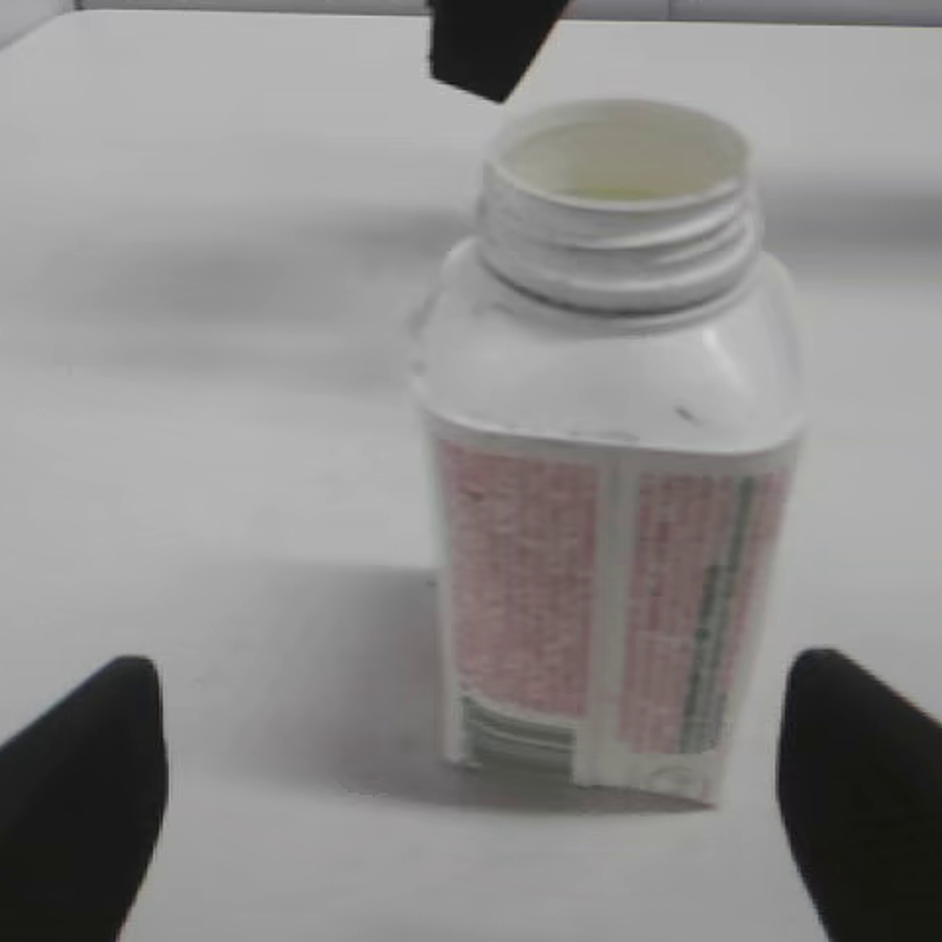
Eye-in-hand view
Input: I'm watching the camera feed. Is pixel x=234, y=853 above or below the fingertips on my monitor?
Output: In the photo, pixel x=234, y=853 is below the fingertips.
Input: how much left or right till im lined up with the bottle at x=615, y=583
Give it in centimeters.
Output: Best guess: 2.3 centimeters to the right.
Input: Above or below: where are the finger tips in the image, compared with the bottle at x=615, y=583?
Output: The finger tips appear below the bottle at x=615, y=583 in the image.
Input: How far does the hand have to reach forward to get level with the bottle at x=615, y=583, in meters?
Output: Approx. 0.036 meters.
